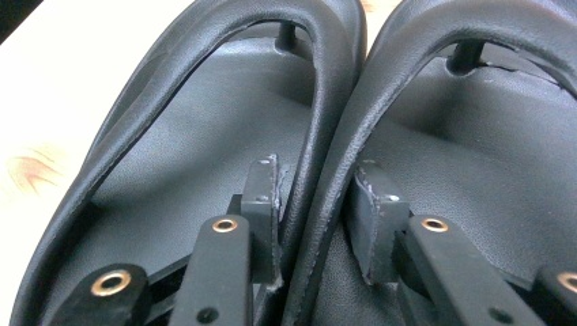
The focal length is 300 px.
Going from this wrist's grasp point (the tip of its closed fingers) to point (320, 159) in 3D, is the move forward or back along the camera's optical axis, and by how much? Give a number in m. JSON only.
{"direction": "back", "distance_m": 0.027}

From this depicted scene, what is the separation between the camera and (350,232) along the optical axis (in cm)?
9.1

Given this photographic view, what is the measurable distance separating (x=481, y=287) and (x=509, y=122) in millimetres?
106

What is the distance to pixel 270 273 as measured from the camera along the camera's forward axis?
2.99 inches

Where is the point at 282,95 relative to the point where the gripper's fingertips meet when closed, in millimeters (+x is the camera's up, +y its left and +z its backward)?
(41, 12, -41)

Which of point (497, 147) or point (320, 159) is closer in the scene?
point (320, 159)

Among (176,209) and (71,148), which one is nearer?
(176,209)

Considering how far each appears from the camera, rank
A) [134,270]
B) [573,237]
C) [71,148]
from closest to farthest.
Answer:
[134,270], [573,237], [71,148]

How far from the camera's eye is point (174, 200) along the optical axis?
14.1cm

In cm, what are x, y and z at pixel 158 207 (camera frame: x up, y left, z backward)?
(-2.1, 6.1, -14.0)

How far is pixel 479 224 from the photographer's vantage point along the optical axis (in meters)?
0.099

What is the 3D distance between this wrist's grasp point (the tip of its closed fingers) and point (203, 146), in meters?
0.069

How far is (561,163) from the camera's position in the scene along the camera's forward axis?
11.7 cm

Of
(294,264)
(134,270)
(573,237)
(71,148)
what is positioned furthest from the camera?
(71,148)

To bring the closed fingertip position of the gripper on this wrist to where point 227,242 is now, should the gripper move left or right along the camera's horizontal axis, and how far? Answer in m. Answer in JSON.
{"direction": "left", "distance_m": 0.022}

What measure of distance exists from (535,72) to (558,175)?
47 millimetres

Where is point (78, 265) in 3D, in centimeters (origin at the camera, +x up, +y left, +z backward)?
(-4.4, 9.0, -12.6)

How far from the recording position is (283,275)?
3.18 inches

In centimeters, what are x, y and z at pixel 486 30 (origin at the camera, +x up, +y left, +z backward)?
(3.1, -4.7, -6.9)

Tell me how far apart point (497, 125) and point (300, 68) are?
9.6 cm

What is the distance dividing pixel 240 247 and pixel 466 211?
76 millimetres

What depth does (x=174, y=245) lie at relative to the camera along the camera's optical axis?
0.416 feet

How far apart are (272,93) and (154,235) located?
0.090 m

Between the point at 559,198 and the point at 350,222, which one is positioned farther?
the point at 559,198

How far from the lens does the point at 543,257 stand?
89mm

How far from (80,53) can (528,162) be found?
0.344m

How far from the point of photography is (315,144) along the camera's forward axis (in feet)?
0.282
